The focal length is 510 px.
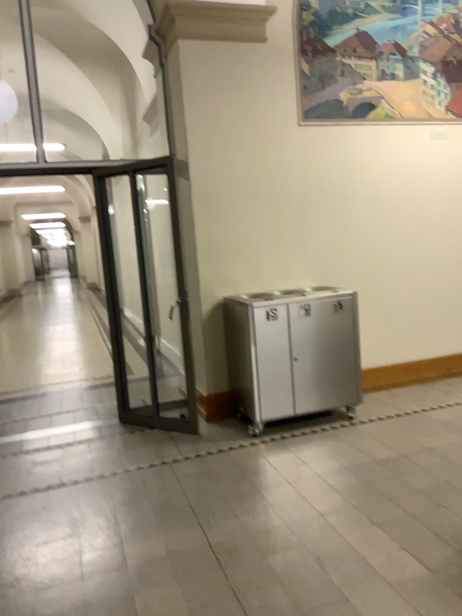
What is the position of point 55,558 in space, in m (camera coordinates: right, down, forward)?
(-0.84, 1.23, 2.46)

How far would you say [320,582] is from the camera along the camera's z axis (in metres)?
2.14

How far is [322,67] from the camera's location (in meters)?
4.30

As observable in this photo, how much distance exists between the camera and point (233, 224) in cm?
419

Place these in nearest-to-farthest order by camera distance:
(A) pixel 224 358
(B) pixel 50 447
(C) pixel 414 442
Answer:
(C) pixel 414 442
(B) pixel 50 447
(A) pixel 224 358

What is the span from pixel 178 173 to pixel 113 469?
2.28 metres

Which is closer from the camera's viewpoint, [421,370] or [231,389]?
[231,389]

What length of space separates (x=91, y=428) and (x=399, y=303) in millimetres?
2943

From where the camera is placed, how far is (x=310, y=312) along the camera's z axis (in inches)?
150

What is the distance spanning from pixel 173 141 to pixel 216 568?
3.21 metres

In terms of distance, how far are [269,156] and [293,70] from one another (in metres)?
0.74

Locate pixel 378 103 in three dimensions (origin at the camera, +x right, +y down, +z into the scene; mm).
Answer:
(1296, -1734, 4500)

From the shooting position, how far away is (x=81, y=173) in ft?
13.4

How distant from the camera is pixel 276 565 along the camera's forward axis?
2273 millimetres

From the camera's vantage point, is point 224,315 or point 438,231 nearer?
point 224,315

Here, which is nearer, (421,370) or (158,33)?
(158,33)

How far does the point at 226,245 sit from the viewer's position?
4.19 metres

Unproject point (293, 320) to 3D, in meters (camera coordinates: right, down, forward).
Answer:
(0.47, 0.14, 3.76)

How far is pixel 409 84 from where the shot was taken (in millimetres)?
4555

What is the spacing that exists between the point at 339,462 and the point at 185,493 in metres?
1.00

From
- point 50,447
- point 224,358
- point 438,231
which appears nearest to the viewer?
point 50,447

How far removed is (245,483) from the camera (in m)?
3.09

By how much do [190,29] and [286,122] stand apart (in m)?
1.04
